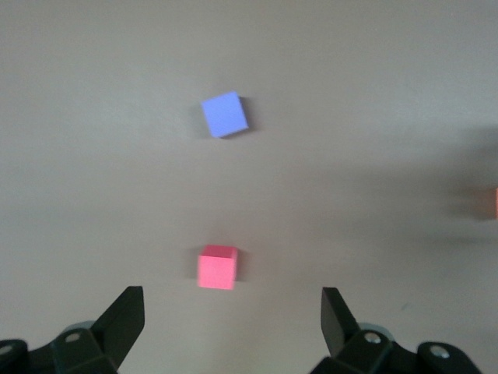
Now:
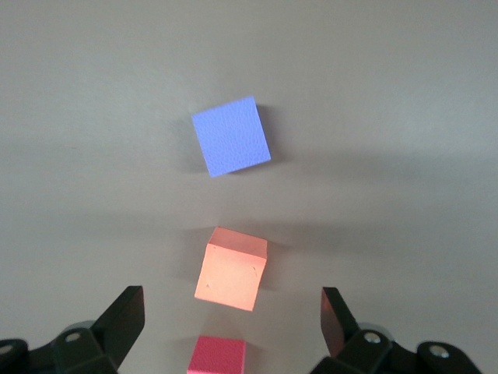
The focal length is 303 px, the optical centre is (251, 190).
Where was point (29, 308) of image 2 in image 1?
[99, 229]
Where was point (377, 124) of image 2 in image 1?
[311, 106]
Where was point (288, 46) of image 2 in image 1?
[256, 61]
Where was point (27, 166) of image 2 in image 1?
[100, 137]
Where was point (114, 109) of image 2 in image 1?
[154, 101]
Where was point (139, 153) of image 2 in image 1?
[169, 128]
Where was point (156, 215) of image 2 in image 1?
[179, 166]
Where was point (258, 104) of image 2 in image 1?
[240, 96]
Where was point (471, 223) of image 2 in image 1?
[372, 166]
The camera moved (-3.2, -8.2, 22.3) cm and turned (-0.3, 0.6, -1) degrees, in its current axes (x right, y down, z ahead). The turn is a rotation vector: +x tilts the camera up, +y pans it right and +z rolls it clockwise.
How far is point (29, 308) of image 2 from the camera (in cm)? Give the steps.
In image 1: (99, 229)
Lens distortion: small
Corrected for the turn = (99, 229) rotated by (0.3, -0.6, 1) degrees = (94, 225)
Shift in y = 225 - 308 = -83 px
Pixels from centre = 225 - 190 = 35 px
Depth = (focal length * move down - pixels from centre * move ahead) / shift = (303 * (-8.2) - 35 * 22.3) / (-83) = (-2484.6 - 780.5) / (-83) = -3265.1 / (-83) = 39.3 cm
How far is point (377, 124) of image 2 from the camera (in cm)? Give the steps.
In image 1: (311, 106)
Lens distortion: small
Corrected for the turn = (311, 106) rotated by (0.3, -0.6, 1) degrees = (309, 105)
Shift in x = 309 - 377 = -68 px
Pixels from centre = 309 - 251 = 58 px
Depth = (focal length * move right - pixels from centre * move ahead) / shift = (303 * (-3.2) - 58 * 22.3) / (-68) = (-969.6 - 1293.4) / (-68) = -2263 / (-68) = 33.3 cm
